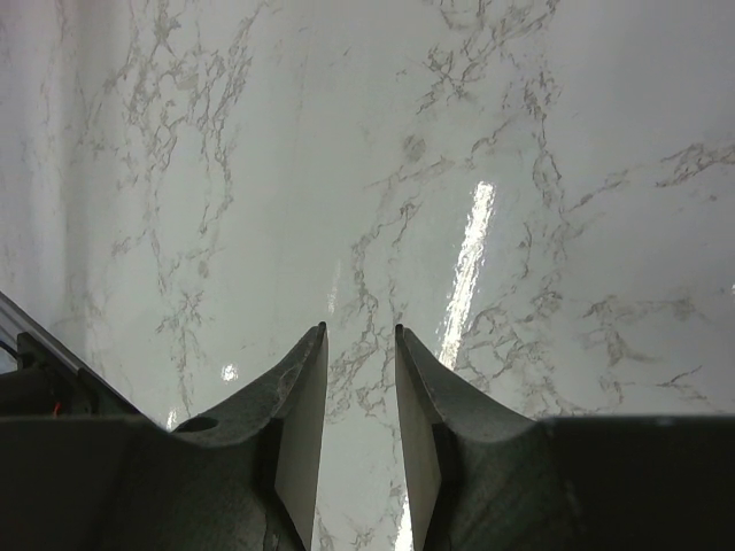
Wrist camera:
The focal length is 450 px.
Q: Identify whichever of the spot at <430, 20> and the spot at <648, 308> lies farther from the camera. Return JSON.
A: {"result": "spot at <430, 20>"}
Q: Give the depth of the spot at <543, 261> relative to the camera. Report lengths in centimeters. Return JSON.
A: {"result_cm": 19.4}
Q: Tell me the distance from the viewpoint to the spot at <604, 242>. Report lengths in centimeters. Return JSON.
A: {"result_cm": 18.0}
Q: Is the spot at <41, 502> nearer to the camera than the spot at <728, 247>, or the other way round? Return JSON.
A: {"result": "spot at <41, 502>"}
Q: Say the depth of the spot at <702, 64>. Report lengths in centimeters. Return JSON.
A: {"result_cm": 15.5}
